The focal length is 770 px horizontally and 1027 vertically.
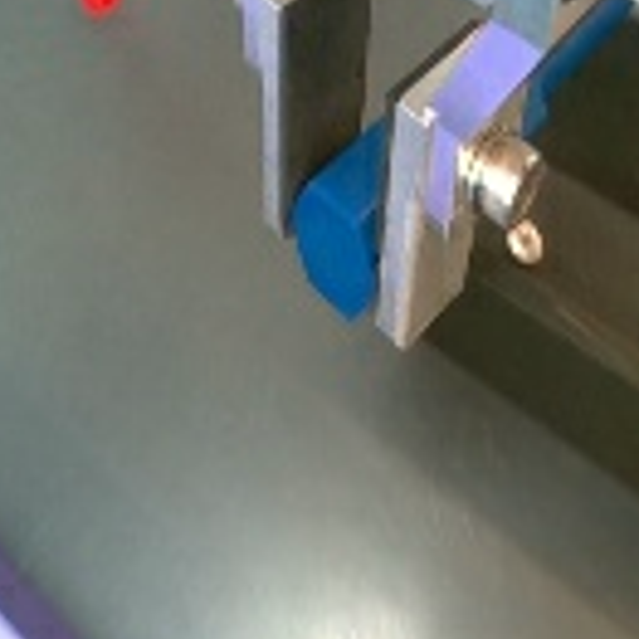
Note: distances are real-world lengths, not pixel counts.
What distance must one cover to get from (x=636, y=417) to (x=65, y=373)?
0.179 m

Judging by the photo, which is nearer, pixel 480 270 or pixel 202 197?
pixel 480 270

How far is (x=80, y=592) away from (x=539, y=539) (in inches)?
5.48

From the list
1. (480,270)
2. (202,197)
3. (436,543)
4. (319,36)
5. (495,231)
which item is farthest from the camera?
(202,197)

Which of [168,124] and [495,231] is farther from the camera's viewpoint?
[168,124]

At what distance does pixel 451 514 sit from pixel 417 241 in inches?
4.20

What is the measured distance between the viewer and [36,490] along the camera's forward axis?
24.5 centimetres

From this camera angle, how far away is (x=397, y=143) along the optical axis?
4.98 inches

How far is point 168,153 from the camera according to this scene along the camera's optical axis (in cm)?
28.2

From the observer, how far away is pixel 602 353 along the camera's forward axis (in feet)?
0.603

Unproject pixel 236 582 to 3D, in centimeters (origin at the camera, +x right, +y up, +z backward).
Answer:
(-2.5, -6.0, -22.6)

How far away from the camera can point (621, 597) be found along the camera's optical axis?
21.0 centimetres

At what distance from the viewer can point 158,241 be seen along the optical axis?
0.270 m

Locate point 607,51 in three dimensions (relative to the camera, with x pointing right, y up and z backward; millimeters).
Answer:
(86, 60, -232)

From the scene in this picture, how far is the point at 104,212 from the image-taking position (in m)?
0.277

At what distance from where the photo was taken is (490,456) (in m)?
0.229

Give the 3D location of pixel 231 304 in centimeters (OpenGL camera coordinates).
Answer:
(-2.9, 0.3, -25.7)

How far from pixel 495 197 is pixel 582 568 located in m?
0.124

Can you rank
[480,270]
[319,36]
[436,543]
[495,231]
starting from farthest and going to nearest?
[495,231], [436,543], [480,270], [319,36]

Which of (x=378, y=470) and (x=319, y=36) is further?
(x=378, y=470)

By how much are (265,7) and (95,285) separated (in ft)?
0.497

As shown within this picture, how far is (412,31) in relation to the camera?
0.932 ft

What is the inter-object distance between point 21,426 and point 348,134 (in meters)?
0.150
